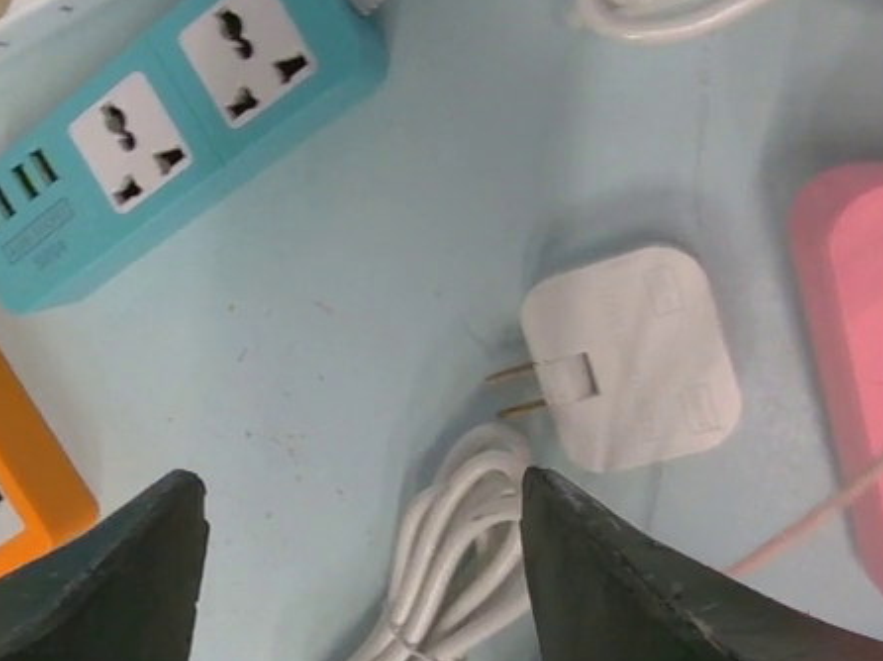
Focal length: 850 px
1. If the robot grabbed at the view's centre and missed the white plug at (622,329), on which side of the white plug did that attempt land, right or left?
left
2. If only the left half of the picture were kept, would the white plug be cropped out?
yes
